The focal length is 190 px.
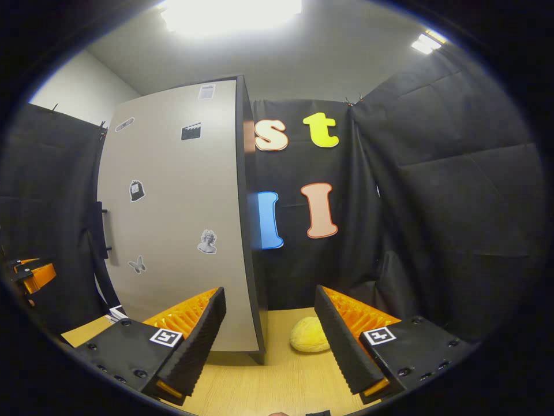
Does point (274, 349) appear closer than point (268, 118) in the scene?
Yes

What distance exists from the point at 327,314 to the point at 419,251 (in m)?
0.686

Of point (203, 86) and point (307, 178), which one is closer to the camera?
point (203, 86)

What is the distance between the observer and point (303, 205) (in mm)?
875

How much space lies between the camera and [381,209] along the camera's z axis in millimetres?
793

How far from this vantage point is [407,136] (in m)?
0.541

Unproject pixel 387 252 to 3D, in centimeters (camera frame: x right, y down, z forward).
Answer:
(54.2, 24.2, 75.9)

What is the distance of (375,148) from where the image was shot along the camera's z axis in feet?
2.454

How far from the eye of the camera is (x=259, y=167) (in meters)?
0.870

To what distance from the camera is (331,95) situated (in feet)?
2.969

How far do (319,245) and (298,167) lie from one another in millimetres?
450

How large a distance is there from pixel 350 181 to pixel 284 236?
0.453 metres

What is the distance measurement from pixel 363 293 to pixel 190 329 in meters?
0.982

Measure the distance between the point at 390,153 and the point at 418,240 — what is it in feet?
1.391

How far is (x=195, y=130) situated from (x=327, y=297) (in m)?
0.355

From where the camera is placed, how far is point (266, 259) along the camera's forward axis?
87.2 cm

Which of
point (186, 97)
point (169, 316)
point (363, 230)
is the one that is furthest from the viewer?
point (363, 230)

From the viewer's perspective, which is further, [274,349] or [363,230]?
[363,230]

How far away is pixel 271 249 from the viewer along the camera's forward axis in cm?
87.2

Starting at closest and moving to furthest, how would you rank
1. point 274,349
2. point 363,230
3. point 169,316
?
point 169,316
point 274,349
point 363,230

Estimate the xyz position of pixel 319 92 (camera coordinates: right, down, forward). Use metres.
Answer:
(0.275, -0.816, 0.912)

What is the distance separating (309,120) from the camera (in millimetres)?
885

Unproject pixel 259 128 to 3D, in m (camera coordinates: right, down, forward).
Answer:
(-0.087, -0.469, 0.873)
